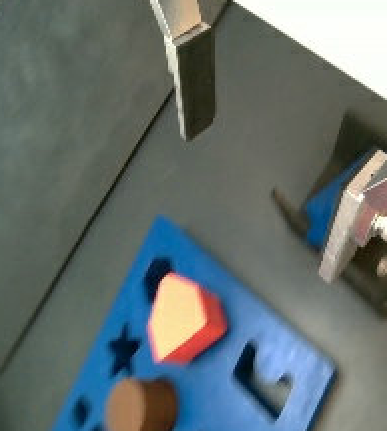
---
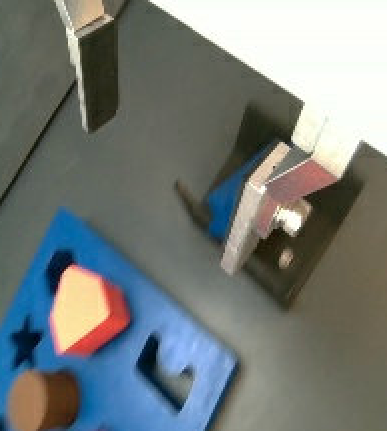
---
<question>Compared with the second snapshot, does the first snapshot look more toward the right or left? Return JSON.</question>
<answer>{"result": "left"}</answer>
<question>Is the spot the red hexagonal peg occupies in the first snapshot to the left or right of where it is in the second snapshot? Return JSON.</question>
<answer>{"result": "right"}</answer>
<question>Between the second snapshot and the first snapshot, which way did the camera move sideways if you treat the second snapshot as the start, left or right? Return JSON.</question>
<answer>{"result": "left"}</answer>
